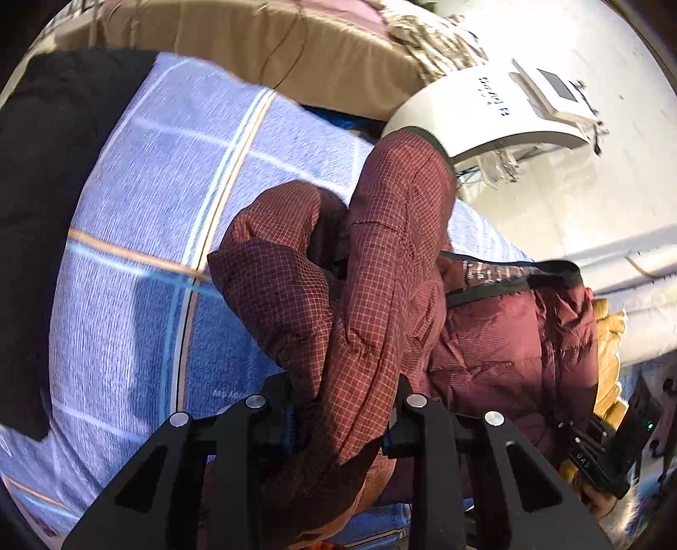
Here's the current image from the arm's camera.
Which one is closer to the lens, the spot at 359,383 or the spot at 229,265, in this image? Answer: The spot at 359,383.
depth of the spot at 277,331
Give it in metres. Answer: 0.085 m.
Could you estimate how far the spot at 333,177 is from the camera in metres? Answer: 0.312 m.
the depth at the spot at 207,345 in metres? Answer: 0.200 m.
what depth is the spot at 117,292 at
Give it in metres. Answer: 0.166 m.
